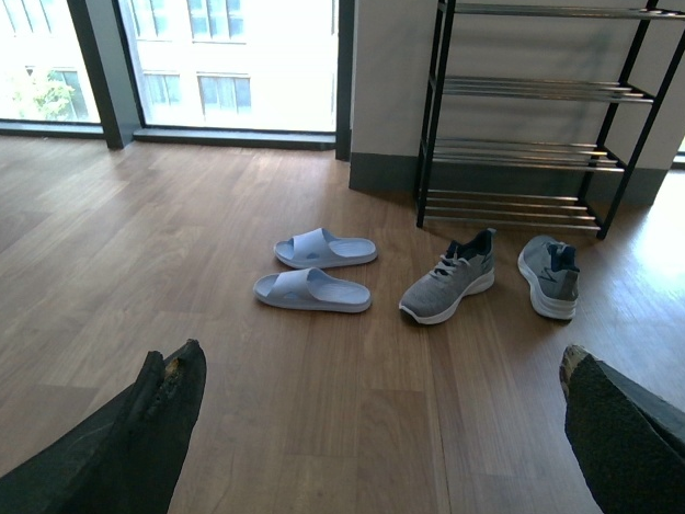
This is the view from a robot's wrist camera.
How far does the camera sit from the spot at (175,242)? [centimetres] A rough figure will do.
around 110 centimetres
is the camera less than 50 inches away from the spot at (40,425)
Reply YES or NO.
YES
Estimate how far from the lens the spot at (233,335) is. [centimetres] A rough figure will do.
around 82 centimetres
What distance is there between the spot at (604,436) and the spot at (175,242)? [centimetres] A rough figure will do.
around 112 centimetres
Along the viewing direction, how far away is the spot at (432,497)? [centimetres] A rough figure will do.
around 57 centimetres
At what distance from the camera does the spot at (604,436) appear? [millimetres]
around 83 millimetres
